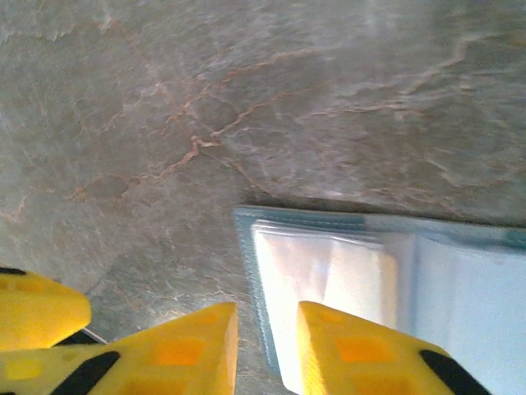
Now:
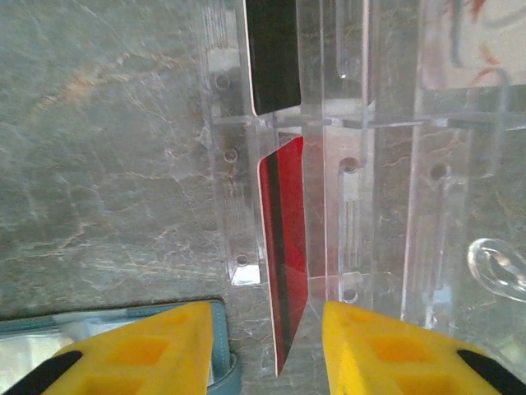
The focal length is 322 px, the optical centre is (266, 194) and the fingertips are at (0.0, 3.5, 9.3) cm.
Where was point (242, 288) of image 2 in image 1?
out of view
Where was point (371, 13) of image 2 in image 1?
out of view
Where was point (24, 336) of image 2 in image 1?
[327, 237]
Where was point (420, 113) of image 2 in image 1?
out of view
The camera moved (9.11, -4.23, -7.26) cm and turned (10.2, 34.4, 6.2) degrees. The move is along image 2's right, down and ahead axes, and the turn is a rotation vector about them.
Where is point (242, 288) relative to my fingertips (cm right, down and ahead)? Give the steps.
In image 1: out of view, so can't triangulate
Estimated depth ≈ 19.5 cm
Right of the camera = (x - centre x) × depth / focal length = (242 - 266) × 19.5 / 322 = -1.5 cm
Down from the camera = (y - centre y) × depth / focal length = (288 - 194) × 19.5 / 322 = 5.7 cm
Offset = (right, down, depth) - fingertips = (-1.5, 5.7, 19.5) - (0.0, 3.5, 9.3) = (-1.5, 2.2, 10.2) cm
If I closed now, would that point be between the fingertips? no
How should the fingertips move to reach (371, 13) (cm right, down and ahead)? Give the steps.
In image 1: out of view, so can't triangulate
Estimated depth ≈ 15.4 cm
Right of the camera ≈ 5.1 cm
Down from the camera ≈ -8.8 cm
Offset = (right, down, depth) - fingertips = (5.1, -8.8, 15.4) - (0.0, 3.5, 9.3) = (5.1, -12.3, 6.1) cm
If I closed now, would that point be between the fingertips? no
